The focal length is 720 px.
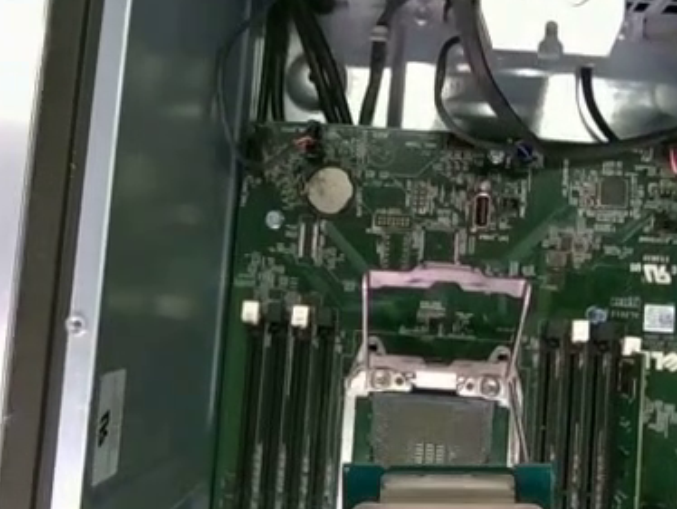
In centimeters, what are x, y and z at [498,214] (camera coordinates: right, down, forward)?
(7.0, -1.7, 30.7)

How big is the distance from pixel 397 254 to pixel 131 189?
136 mm

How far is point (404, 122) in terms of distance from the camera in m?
0.328

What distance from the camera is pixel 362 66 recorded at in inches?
13.20

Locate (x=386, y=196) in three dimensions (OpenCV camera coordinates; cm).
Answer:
(2.1, -2.5, 31.3)

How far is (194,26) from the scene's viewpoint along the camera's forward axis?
0.244 meters

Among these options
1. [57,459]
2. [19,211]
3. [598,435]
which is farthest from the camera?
[19,211]

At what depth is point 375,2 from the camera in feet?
1.088

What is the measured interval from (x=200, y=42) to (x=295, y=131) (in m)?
0.074

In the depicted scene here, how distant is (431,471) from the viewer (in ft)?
0.497

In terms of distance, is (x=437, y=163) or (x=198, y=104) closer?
(x=198, y=104)

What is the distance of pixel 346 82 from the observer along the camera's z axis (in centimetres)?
33.5

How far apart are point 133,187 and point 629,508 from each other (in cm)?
23.2

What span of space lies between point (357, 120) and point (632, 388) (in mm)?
170

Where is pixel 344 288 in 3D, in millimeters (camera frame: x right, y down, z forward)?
(3, 15, 312)

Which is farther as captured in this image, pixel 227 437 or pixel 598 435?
pixel 227 437

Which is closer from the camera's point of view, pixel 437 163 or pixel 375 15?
pixel 437 163

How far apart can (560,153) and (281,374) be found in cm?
15.1

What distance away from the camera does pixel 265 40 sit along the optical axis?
33.8 cm

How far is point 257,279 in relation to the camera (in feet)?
1.038

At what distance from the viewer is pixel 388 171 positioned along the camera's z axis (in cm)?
31.3

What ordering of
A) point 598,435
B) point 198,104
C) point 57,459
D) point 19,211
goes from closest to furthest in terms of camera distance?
point 57,459 → point 198,104 → point 598,435 → point 19,211

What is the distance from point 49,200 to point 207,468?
0.564ft
